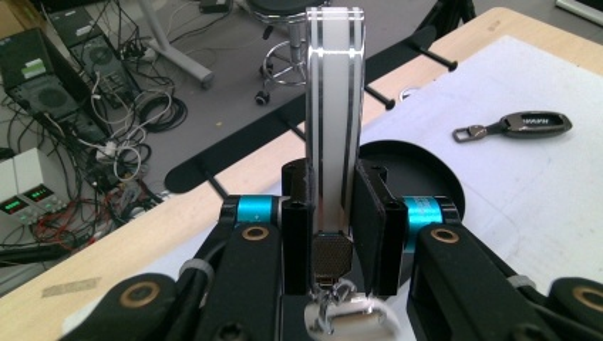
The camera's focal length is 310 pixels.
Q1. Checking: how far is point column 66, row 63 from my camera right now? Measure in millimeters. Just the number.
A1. 1341

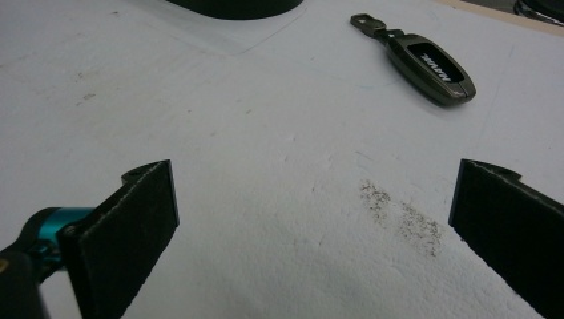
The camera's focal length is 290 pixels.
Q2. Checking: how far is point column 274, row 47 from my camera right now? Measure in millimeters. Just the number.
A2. 271

